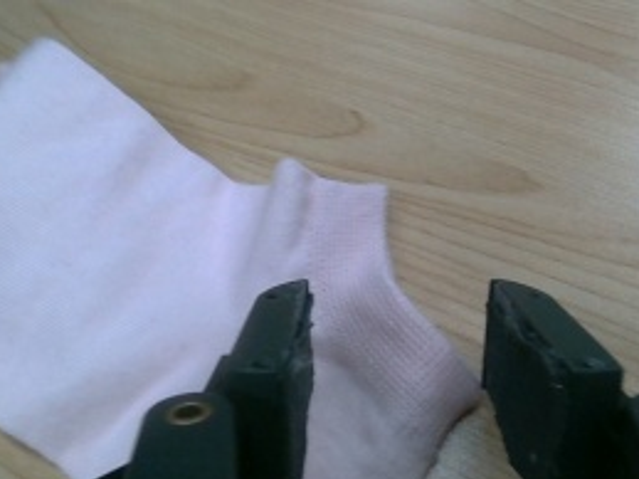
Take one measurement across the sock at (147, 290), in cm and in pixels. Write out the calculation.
Actual span ≈ 8.1 cm
Edges: (44, 457), (220, 174)
Span in the image = √((220 − 44)² + (457 − 174)²) = 333 px
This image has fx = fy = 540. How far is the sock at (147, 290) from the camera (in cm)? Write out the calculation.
Distance from the camera = focal length × actual span / span in the image = 540 × 8.1 / 333 = 13.1 cm
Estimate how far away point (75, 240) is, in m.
0.14
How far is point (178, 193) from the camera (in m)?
0.15
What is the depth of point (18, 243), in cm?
14.0
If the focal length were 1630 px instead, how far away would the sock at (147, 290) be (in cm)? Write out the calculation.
Distance from the camera = focal length × actual span / span in the image = 1630 × 8.1 / 333 = 39.6 cm
